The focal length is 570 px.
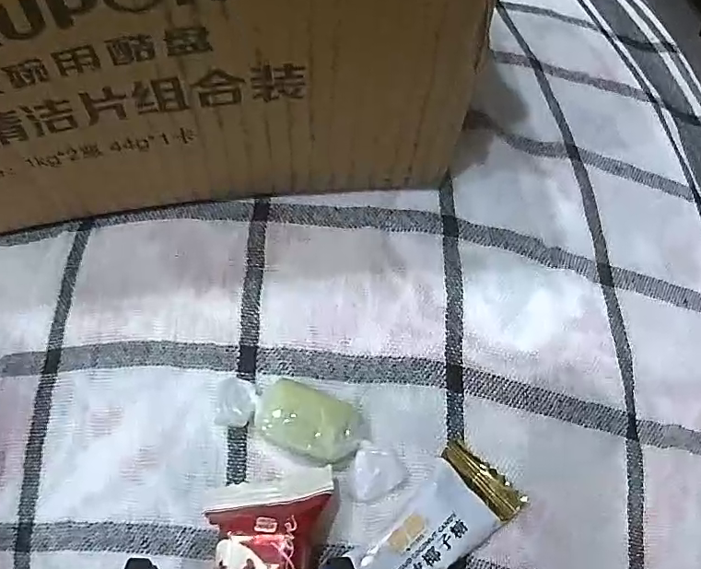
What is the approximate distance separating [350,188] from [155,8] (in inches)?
3.59

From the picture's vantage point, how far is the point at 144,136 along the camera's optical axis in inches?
5.87

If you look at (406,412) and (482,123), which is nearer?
(406,412)

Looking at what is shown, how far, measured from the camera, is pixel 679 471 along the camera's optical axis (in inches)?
5.98

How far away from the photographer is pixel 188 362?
0.157 m

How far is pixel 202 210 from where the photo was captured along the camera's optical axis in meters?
0.184

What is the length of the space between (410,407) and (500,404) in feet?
0.089

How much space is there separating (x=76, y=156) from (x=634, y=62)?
0.257 m

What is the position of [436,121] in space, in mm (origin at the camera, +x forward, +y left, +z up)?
(161, -26, 48)

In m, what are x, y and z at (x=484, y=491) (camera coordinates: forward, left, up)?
(0.140, -0.037, -0.052)

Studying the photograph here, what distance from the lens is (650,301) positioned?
7.08 inches

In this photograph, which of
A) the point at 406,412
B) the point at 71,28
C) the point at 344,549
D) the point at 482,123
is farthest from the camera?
the point at 482,123

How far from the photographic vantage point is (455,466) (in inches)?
5.66

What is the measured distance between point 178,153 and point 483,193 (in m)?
0.102

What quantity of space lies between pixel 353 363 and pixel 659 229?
0.133 m

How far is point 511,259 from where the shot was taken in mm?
182

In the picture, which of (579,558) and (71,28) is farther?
(579,558)

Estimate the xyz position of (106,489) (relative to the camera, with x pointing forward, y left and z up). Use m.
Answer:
(0.137, 0.066, -0.055)

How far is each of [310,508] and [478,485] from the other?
46 mm

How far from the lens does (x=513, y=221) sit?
190 millimetres

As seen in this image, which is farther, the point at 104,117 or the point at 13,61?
the point at 104,117

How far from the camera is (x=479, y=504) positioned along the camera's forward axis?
13.6cm

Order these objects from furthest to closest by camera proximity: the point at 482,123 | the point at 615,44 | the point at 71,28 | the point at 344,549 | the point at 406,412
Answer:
the point at 615,44, the point at 482,123, the point at 406,412, the point at 344,549, the point at 71,28
